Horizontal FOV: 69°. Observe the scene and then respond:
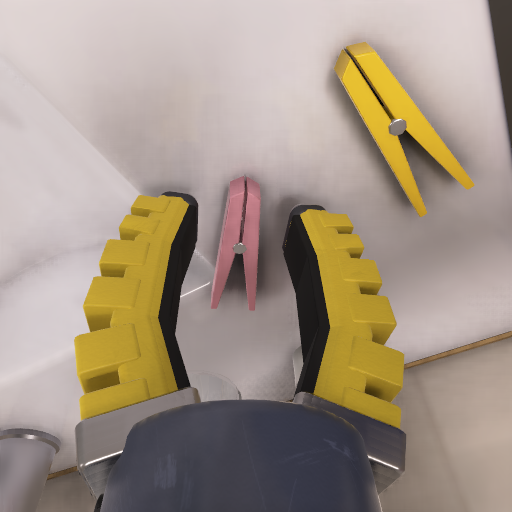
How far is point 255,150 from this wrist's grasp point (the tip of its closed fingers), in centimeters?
3.8

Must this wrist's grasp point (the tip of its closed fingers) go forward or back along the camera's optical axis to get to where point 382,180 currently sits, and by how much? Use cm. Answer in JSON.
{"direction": "forward", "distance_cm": 2.1}

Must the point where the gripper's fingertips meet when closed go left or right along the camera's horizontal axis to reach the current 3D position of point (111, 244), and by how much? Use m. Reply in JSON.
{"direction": "left", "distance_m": 0.034}

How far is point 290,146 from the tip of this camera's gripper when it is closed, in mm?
42

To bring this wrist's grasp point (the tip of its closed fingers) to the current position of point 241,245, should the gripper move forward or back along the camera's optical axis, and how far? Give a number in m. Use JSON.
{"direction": "forward", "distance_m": 0.025}

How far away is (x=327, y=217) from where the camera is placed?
0.123 m

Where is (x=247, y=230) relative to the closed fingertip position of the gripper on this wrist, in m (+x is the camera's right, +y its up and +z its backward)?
(0.001, 0.008, -0.021)

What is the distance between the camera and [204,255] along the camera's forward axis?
0.166 meters

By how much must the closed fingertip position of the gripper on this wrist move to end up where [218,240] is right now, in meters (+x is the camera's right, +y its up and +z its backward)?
(-0.012, 0.005, -0.038)

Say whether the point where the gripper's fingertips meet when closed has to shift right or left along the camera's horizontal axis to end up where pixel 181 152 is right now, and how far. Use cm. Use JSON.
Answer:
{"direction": "left", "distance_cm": 2.2}

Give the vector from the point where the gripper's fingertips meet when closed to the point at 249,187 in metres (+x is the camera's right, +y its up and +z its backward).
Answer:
(0.002, 0.023, -0.012)

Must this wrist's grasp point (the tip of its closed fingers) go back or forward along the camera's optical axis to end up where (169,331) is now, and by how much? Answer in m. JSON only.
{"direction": "back", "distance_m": 0.037}

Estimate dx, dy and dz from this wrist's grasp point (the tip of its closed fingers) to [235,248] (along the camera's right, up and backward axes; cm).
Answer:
(-0.4, 0.1, -2.6)

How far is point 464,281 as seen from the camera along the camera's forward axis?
0.602ft

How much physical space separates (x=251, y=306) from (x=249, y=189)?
0.063 meters

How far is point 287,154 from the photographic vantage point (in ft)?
0.441

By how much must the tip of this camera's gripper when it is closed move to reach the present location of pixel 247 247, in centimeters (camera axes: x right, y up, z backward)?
(0.1, 0.2, -2.7)

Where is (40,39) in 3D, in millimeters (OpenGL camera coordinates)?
(-62, 62, -107)
